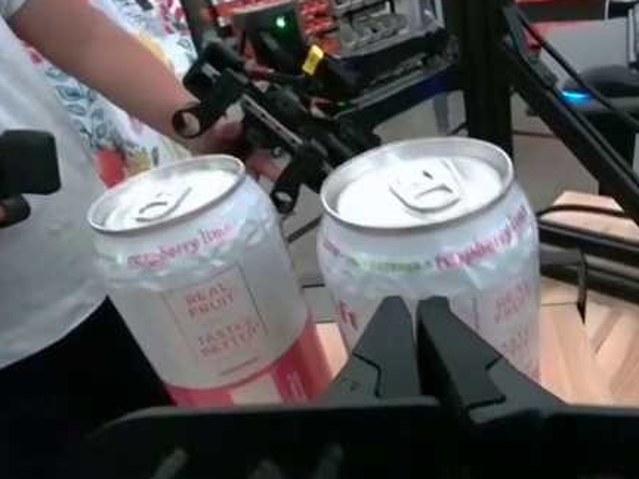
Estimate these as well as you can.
| foreground pick, pixel column 193, row 357 vs pixel column 469, row 299 | pixel column 469, row 299 |
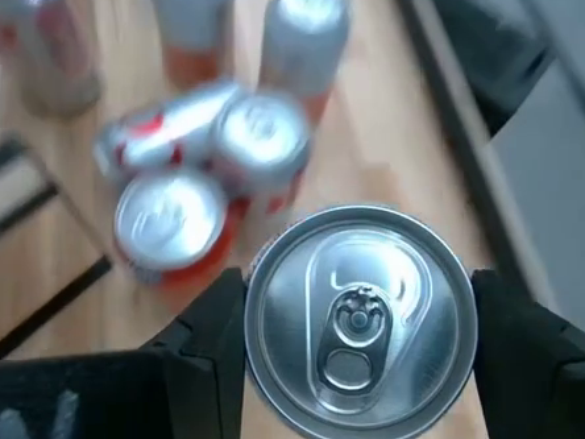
| foreground pick, pixel column 286, row 356 vs pixel column 330, row 152 | pixel column 286, row 356 |
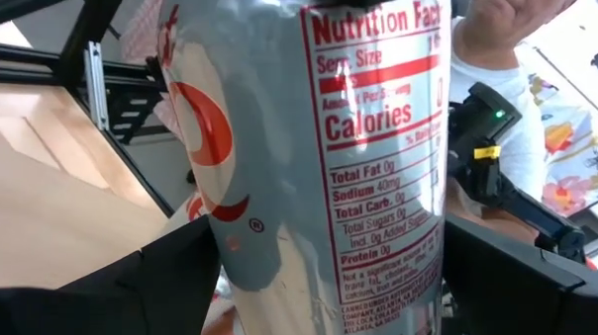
| foreground pick, pixel column 16, row 218 vs pixel column 84, row 300 | pixel column 84, row 300 |
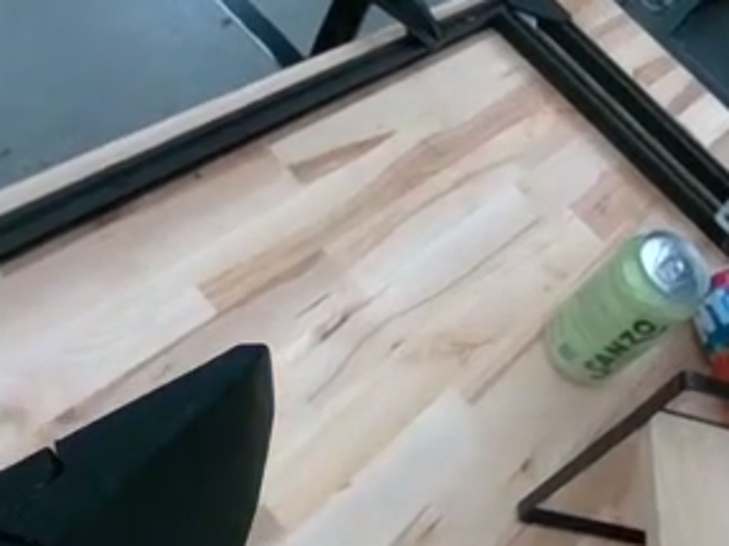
| foreground pick, pixel column 720, row 392 vs pixel column 168, row 1 | pixel column 720, row 392 |
